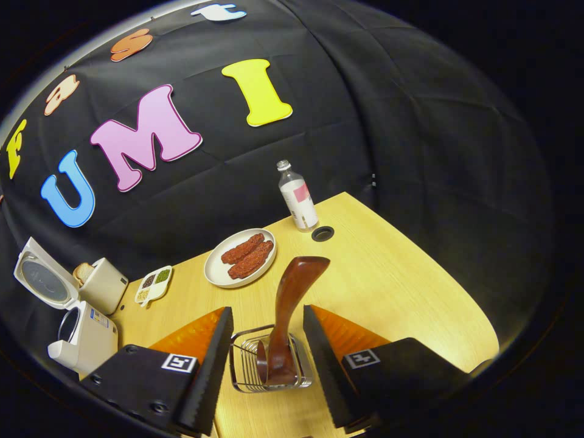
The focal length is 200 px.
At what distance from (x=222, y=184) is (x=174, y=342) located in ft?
1.910

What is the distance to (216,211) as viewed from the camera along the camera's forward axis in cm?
62.7

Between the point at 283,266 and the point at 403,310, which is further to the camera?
the point at 283,266

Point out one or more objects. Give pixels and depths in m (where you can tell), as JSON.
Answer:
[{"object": "wire chopstick holder", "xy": [247, 367]}, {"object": "wooden table", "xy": [397, 292], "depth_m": 0.252}, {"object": "small bottle", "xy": [297, 199], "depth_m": 0.425}, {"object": "wooden spoon", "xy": [291, 303], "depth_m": 0.136}, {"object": "cooker", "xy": [81, 335]}]

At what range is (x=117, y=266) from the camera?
1.895ft

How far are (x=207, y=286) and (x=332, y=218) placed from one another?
36.8cm

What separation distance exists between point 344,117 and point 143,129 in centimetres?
69.6

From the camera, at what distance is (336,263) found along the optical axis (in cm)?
35.5

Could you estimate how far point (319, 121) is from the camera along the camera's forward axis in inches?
23.33

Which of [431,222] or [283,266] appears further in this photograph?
[431,222]

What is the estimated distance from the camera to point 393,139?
56.8cm

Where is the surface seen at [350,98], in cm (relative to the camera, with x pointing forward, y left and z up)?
(58.0, -24.2, 51.7)

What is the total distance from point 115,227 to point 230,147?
0.564 meters

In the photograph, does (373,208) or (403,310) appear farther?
(373,208)

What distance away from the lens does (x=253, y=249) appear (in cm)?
47.5

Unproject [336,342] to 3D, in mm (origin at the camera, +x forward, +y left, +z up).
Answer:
(88, -29, -78)

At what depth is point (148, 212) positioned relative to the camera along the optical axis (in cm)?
54.5

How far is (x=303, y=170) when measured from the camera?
654 mm
